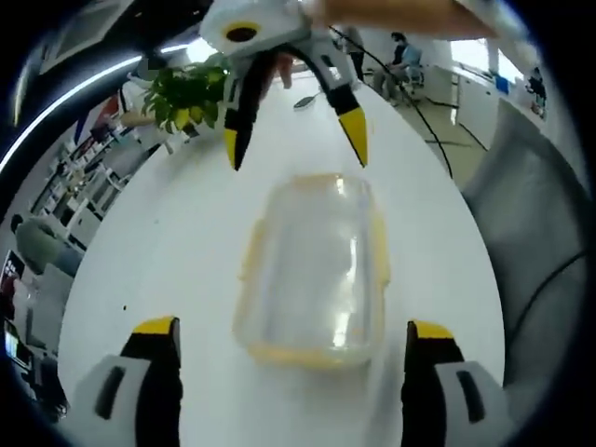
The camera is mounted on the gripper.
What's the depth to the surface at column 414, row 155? About 30.4 cm.
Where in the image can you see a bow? I can't tell, because I don't see any bow.
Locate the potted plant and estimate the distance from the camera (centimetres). column 186, row 93, 39.3 cm
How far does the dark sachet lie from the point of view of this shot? I don't see a dark sachet.
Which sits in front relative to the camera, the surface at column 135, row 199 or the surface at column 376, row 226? The surface at column 376, row 226.
